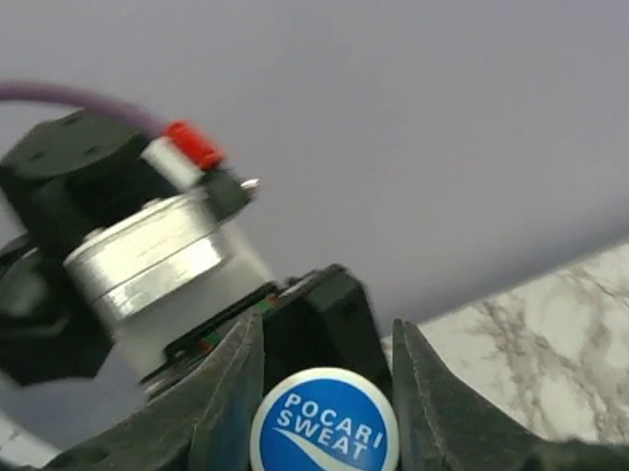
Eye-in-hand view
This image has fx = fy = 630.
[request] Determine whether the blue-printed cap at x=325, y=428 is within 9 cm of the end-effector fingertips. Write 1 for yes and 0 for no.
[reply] 1
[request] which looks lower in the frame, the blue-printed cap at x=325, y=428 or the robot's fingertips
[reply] the blue-printed cap at x=325, y=428
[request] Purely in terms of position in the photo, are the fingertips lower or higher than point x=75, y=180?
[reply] lower
